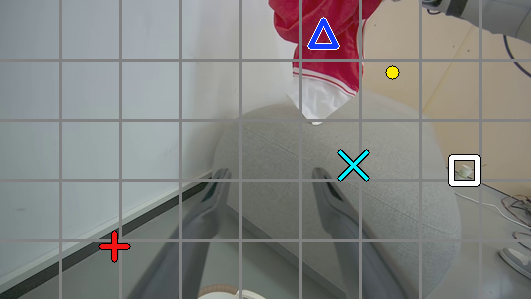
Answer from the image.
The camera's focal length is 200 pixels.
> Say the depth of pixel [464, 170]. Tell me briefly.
Estimated at 137.3 centimetres.
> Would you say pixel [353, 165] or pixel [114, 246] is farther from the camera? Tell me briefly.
Pixel [114, 246], by depth.
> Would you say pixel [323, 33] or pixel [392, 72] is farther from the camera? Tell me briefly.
Farther: pixel [392, 72]
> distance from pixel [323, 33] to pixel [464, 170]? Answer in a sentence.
I'd say 164.0 centimetres.
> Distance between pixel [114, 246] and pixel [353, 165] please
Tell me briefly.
Somewhere around 61.8 centimetres.
